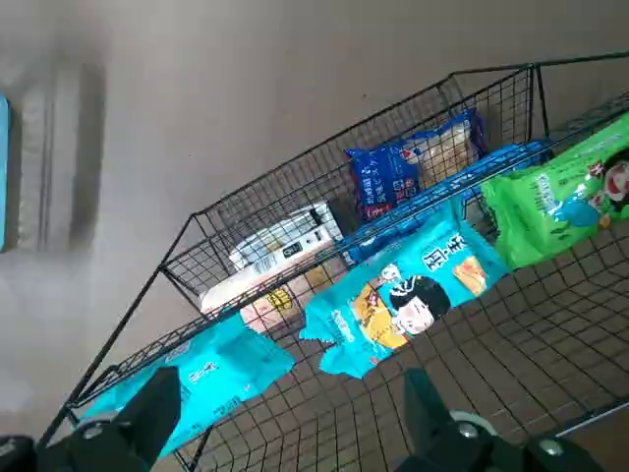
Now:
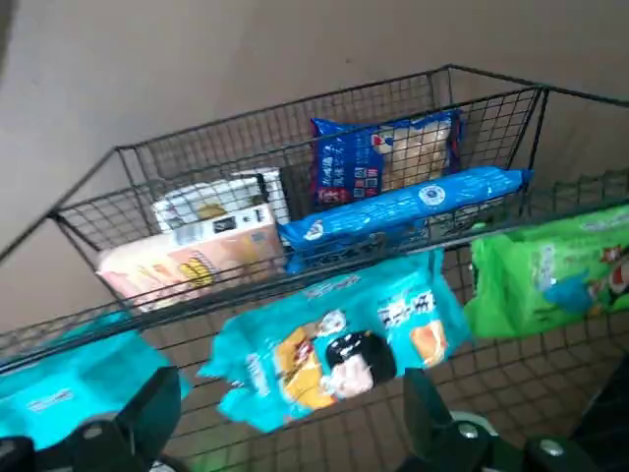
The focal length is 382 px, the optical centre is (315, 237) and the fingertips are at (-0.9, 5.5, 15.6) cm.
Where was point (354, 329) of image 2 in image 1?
[407, 276]
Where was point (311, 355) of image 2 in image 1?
[379, 302]
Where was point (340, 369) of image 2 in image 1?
[404, 310]
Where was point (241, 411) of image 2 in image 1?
[337, 367]
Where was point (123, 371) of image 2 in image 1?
[245, 350]
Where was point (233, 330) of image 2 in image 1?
[317, 299]
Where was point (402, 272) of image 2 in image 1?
[432, 225]
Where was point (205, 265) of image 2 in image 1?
[284, 289]
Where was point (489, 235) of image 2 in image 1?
[492, 180]
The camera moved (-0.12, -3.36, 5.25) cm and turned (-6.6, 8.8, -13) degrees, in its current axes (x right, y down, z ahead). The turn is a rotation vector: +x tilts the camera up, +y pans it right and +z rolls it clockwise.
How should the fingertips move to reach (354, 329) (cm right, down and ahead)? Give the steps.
Match in image 1: (407, 276)
Lens distortion: small
Corrected for the turn = (407, 276) rotated by (6.6, -8.8, 13) degrees = (341, 244)
Shift in y = 244 - 329 = -85 px
Pixels from centre = 244 - 237 = 7 px
Depth = (focal length * move down - pixels from centre * move ahead) / shift = (382 * (-3.36) - 7 * 5.25) / (-85) = (-1283.52 - 36.75) / (-85) = -1320.27 / (-85) = 15.5 cm
Right of the camera = (x - centre x) * depth / focal length = (354 - 315) * 15.5 / 382 = 1.6 cm
Down from the camera = (y - centre y) * depth / focal length = (329 - 237) * 15.5 / 382 = 3.7 cm
From the fingertips = (right, down, depth) - fingertips = (1.6, 3.7, 15.5) - (-0.9, 5.5, 15.6) = (2.5, -1.8, -0.1) cm
Between the fingers? maybe
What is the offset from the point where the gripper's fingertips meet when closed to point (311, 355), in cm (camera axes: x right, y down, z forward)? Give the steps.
Match in image 1: (379, 302)
Lens distortion: small
Corrected for the turn = (379, 302) rotated by (6.6, -8.8, 13) degrees = (309, 263)
Shift in y = 263 - 355 = -92 px
Pixels from centre = 263 - 237 = 26 px
Depth = (focal length * move down - pixels from centre * move ahead) / shift = (382 * (-3.36) - 26 * 5.25) / (-92) = (-1283.52 - 136.5) / (-92) = -1420.02 / (-92) = 15.4 cm
Right of the camera = (x - centre x) * depth / focal length = (311 - 315) * 15.4 / 382 = -0.2 cm
Down from the camera = (y - centre y) * depth / focal length = (355 - 237) * 15.4 / 382 = 4.8 cm
From the fingertips = (right, down, depth) - fingertips = (-0.2, 4.8, 15.4) - (-0.9, 5.5, 15.6) = (0.7, -0.7, -0.2) cm
Between the fingers? yes
